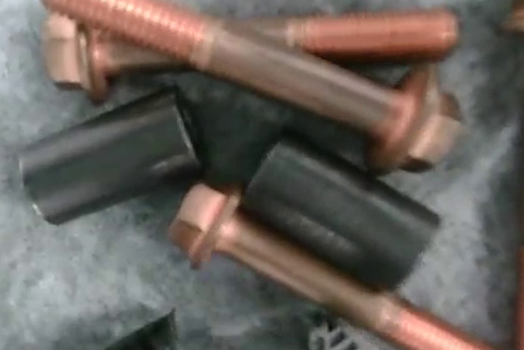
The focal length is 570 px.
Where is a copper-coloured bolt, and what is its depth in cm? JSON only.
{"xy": [412, 121], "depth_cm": 9.8}
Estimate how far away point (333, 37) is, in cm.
10.3
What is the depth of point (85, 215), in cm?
12.5
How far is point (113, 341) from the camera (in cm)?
13.1
